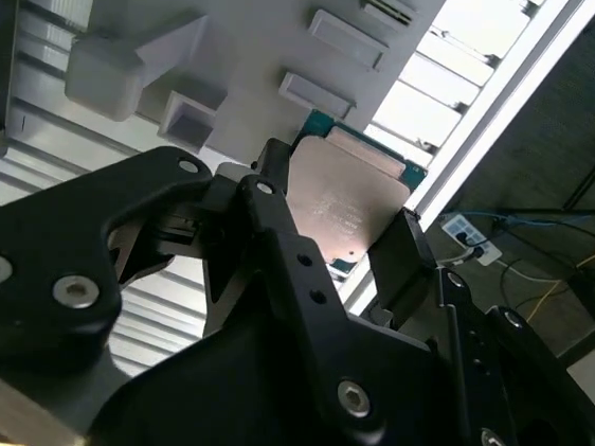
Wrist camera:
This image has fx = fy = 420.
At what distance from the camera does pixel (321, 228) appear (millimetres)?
~150 mm
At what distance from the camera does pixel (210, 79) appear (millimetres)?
~318 mm
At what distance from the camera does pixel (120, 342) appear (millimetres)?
~502 mm
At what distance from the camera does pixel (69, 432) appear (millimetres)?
~54 mm
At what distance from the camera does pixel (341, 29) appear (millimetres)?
~281 mm
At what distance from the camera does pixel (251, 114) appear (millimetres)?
~331 mm
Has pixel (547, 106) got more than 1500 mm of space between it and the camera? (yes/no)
no
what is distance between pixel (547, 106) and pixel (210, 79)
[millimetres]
~1111 mm
